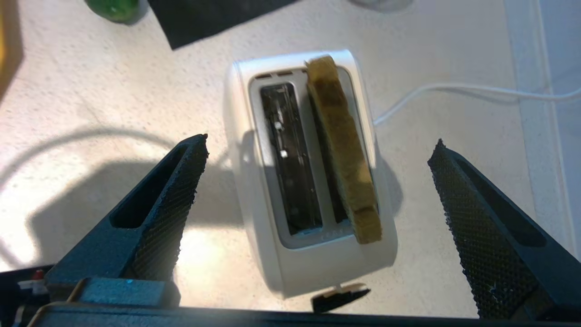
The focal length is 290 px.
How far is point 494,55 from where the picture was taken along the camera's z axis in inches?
20.04

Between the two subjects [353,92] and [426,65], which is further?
[426,65]

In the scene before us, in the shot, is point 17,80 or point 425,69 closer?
point 17,80

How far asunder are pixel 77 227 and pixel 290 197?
26.7 centimetres

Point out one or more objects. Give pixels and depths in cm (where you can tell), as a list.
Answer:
- bread [342, 150]: 19.4 cm
- lime [113, 7]
- toaster [309, 172]: 25.9 cm
- black cloth [204, 18]: 39.9 cm
- lever [338, 295]: 26.7 cm

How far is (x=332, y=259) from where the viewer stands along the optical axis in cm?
25.0

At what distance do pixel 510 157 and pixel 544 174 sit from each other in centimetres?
6.6

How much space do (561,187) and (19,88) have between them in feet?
2.59

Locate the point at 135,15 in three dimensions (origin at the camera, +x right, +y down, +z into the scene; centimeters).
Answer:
(-20.2, -19.3, 37.8)

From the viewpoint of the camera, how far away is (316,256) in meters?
0.25

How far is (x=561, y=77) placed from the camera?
469 mm

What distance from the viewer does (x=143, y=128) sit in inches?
14.68

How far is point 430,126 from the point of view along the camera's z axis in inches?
18.63

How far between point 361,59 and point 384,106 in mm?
80

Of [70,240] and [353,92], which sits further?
[70,240]

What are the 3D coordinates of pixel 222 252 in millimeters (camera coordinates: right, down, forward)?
(-92, 115, 388)

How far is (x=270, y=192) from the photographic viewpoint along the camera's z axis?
0.25 metres

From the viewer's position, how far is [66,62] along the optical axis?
35.3cm
